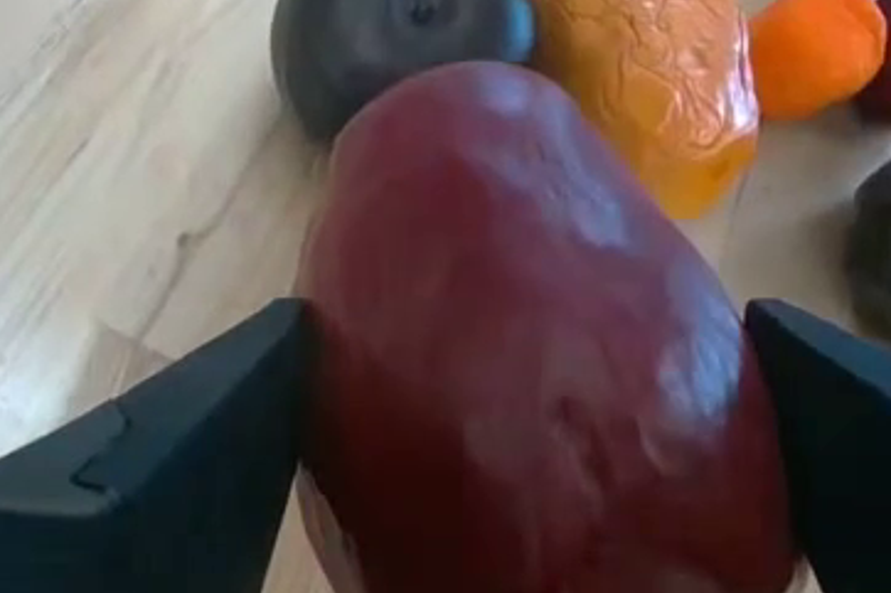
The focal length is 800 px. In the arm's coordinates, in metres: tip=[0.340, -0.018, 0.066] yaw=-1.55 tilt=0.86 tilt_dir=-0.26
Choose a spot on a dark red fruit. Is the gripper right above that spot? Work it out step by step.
Dark red fruit: pixel (537, 350)
Going straight down, the gripper lands at: (541, 336)
Gap right in the image ≈ -0.011 m
Gap up in the image ≈ -0.010 m
Image right, in the arm's axes = (cos(yaw), sin(yaw)) = (cos(-1.55), sin(-1.55)) = (0.021, -1.000)
Image up, in the arm's axes = (-sin(yaw), cos(yaw)) = (1.000, 0.021)
Move = gap right × image right + gap up × image up = -0.011 × (0.021, -1.000) + (-0.010) × (1.000, 0.021) = (-0.010, 0.011) m
Goal = tip + move = (0.340, -0.018) + (-0.010, 0.011) = (0.330, -0.007) m
Length of the move = √((-0.010)² + 0.011²) = 0.015 m
Lined up (within 0.02 m)? 0.015 < 0.02, so yes
